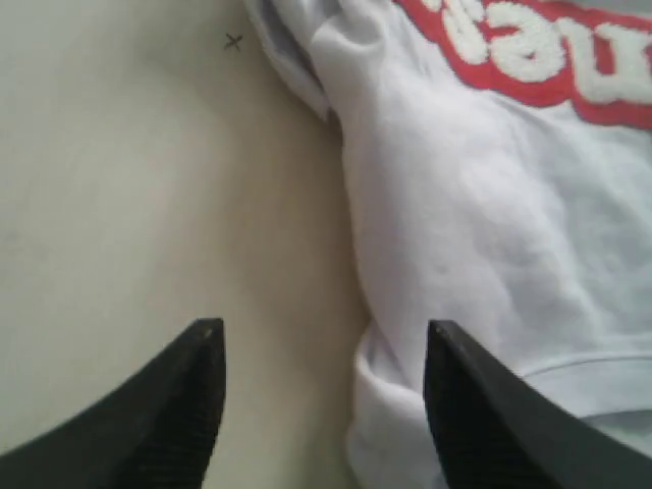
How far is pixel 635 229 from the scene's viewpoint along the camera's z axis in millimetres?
202

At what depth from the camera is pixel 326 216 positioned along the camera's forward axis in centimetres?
19.3

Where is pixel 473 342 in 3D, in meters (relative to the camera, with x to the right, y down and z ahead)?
(0.030, 0.025, 0.103)

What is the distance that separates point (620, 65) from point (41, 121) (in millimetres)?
238

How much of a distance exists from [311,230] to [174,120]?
0.064 m

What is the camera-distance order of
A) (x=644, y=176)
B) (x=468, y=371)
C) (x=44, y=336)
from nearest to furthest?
(x=468, y=371), (x=44, y=336), (x=644, y=176)

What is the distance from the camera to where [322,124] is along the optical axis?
8.03 inches

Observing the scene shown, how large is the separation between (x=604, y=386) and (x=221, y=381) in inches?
5.55

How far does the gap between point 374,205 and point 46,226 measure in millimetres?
104

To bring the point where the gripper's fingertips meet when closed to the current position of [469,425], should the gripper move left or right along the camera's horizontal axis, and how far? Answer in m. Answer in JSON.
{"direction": "right", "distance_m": 0.024}

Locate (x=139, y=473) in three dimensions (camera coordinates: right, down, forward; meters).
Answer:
(-0.024, 0.033, 0.067)

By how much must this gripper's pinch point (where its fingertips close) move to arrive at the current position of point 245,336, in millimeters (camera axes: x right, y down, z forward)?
(-28, 7, 50)

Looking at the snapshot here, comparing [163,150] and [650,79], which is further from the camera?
[650,79]

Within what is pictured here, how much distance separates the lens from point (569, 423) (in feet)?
0.248

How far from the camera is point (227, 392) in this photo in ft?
0.532

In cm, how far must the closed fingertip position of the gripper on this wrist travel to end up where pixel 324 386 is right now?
5.9

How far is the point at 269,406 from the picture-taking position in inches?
6.51

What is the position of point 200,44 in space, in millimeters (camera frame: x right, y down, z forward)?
(-49, -69, 198)

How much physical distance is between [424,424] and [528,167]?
0.105 metres

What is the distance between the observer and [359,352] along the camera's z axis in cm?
17.3

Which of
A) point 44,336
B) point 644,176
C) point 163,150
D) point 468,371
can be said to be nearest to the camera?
point 468,371

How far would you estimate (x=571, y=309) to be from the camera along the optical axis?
0.184m

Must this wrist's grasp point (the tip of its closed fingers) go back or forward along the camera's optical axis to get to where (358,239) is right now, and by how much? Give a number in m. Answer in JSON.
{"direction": "forward", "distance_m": 0.050}

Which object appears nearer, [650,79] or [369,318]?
[369,318]

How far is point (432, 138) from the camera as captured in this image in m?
0.162

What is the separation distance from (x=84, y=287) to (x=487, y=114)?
0.153 metres

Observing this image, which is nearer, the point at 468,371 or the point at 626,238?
the point at 468,371
